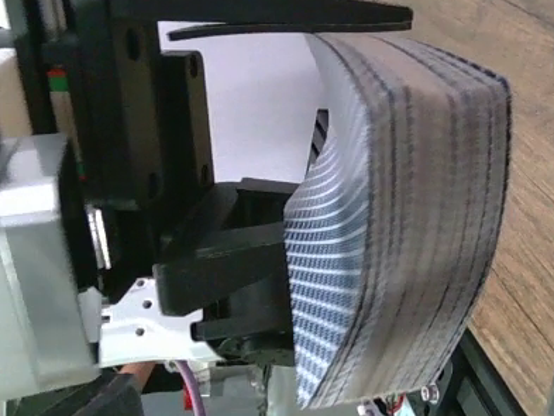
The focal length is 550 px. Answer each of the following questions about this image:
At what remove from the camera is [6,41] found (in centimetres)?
16.3

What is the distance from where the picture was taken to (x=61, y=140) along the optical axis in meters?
0.114

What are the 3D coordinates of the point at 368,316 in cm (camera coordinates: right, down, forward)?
(1.6, 1.9, 9.4)

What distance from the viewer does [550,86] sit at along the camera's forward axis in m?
0.266

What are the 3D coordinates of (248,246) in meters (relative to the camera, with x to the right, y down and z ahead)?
(-0.008, 0.011, 0.166)

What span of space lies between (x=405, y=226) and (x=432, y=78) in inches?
0.95

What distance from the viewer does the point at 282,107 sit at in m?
0.659

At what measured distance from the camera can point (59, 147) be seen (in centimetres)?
11.0

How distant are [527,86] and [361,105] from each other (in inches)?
9.47

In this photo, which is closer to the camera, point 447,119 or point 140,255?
point 447,119

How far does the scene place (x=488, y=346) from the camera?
31.5 cm

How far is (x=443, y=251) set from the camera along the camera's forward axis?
3.56 inches

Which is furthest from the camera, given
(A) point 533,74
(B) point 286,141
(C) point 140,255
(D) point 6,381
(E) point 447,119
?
(B) point 286,141

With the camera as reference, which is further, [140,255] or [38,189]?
[140,255]

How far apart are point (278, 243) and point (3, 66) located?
0.271 feet

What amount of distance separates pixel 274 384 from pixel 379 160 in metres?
0.817

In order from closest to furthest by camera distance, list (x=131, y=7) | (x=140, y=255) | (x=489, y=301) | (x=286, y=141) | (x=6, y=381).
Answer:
(x=6, y=381)
(x=131, y=7)
(x=140, y=255)
(x=489, y=301)
(x=286, y=141)

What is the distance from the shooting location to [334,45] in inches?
4.65

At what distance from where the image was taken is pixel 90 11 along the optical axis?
0.135 m

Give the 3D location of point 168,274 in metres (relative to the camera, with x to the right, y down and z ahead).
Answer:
(-0.031, 0.019, 0.164)

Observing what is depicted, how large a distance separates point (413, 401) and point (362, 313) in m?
0.326

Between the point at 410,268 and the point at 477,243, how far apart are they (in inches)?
0.48

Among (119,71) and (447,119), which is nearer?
(447,119)
